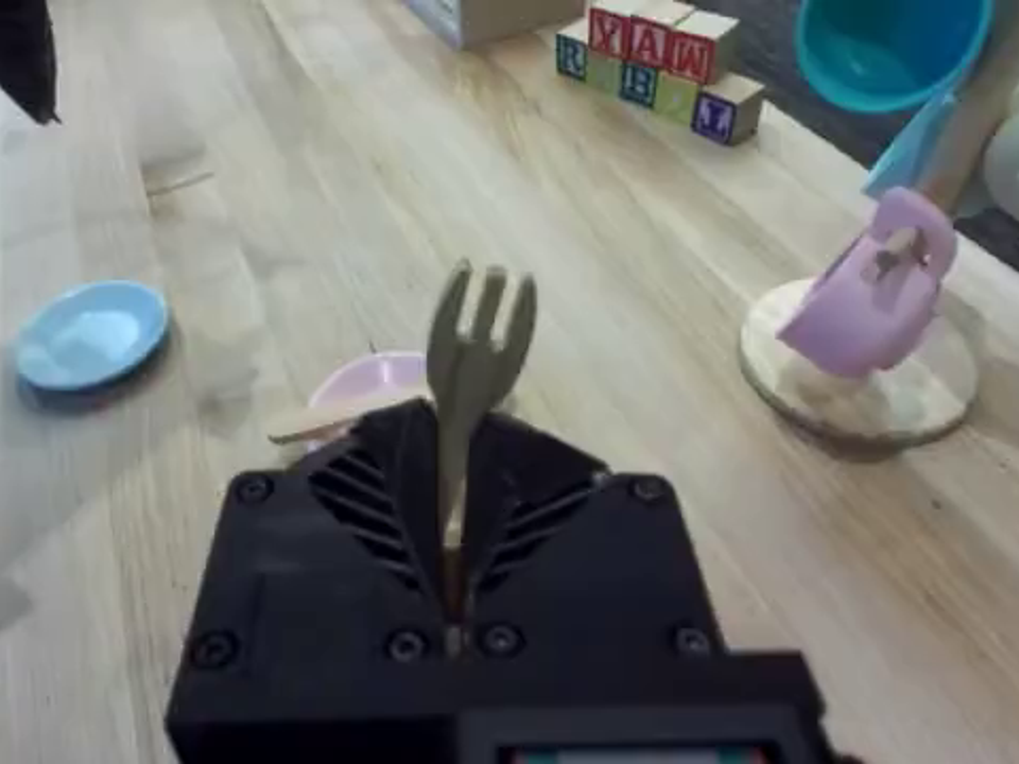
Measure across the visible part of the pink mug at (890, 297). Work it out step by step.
True span ≈ 3.9 cm
Edge pixels: (841, 259), (926, 326)
Span in the image = √((926 - 841)² + (326 - 259)²) = 108 px
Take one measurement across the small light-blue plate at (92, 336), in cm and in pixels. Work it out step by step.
True span ≈ 7.8 cm
Edge pixels: (16, 360), (167, 310)
Span in the image = √((167 - 16)² + (360 - 310)²) = 159 px
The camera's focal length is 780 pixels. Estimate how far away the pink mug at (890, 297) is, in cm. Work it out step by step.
Depth = focal length × true span / span in the image = 780 × 3.9 / 108 = 28.2 cm
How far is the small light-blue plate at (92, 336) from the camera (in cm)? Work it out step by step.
Depth = focal length × true span / span in the image = 780 × 7.8 / 159 = 38.3 cm
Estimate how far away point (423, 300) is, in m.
0.41
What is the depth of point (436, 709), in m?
0.10
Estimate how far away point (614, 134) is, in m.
0.51
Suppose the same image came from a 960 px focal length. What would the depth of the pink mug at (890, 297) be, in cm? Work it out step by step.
Depth = focal length × true span / span in the image = 960 × 3.9 / 108 = 34.7 cm
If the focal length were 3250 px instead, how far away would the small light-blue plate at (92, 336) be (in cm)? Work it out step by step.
Depth = focal length × true span / span in the image = 3250 × 7.8 / 159 = 159.4 cm
